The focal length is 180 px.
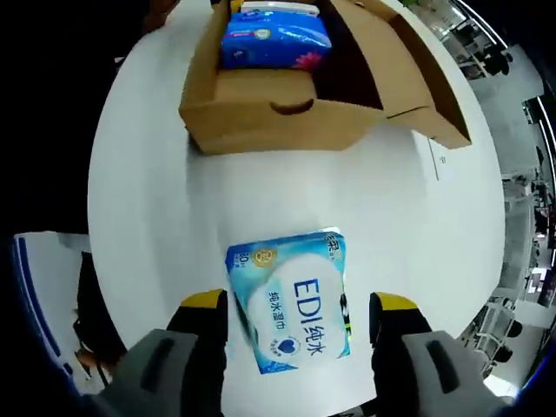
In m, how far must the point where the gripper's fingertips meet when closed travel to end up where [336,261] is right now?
0.030

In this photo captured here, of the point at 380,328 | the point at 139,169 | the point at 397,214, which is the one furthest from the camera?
the point at 397,214

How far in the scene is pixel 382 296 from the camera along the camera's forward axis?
0.091 meters

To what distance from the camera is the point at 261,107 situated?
0.105 m

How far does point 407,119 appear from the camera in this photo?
0.400 feet

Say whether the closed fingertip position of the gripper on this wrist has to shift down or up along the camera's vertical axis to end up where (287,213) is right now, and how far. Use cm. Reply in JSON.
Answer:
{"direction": "up", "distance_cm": 5.4}

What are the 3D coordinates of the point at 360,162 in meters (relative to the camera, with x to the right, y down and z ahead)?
(0.087, -0.060, 0.207)

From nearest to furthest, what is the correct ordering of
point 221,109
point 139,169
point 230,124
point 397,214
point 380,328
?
point 380,328 → point 221,109 → point 230,124 → point 139,169 → point 397,214

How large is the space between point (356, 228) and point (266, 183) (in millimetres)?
114

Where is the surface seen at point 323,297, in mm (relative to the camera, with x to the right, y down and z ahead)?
(25, 64, 124)

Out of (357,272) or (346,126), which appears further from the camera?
(357,272)

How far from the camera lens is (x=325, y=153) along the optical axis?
200mm

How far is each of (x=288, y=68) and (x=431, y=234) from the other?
1.067 ft

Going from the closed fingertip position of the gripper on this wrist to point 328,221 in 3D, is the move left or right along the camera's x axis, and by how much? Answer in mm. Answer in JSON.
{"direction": "right", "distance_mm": 31}

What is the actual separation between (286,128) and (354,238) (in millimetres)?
140

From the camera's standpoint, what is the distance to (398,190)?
21.5 centimetres

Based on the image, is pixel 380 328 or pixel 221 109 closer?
pixel 380 328

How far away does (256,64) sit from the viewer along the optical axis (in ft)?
0.586

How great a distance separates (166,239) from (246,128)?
0.146 meters

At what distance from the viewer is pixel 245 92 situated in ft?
0.605

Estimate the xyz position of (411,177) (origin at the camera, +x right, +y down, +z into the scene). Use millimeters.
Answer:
(176, -50, 221)

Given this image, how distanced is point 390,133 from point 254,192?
0.206 metres

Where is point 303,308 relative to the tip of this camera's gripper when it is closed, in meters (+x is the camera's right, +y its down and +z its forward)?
(-0.001, 0.015, -0.007)

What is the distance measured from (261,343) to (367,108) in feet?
0.648

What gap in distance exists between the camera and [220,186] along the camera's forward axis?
18.0 cm

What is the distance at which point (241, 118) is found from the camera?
0.116 m

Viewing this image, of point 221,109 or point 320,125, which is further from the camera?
point 320,125
